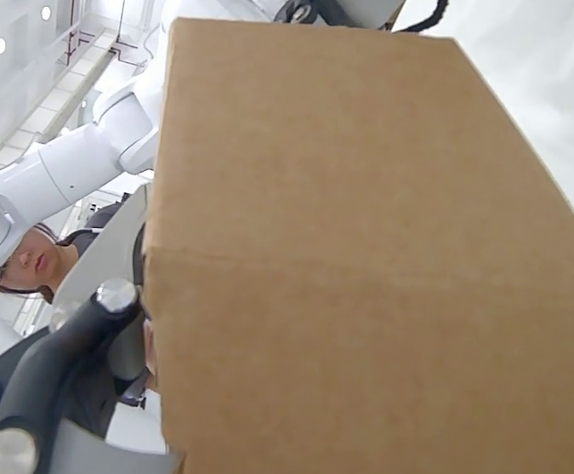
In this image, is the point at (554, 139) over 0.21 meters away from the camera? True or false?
True

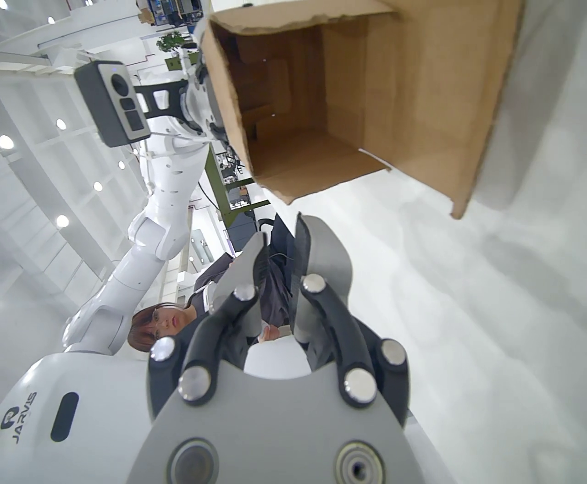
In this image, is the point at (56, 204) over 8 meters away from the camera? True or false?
False

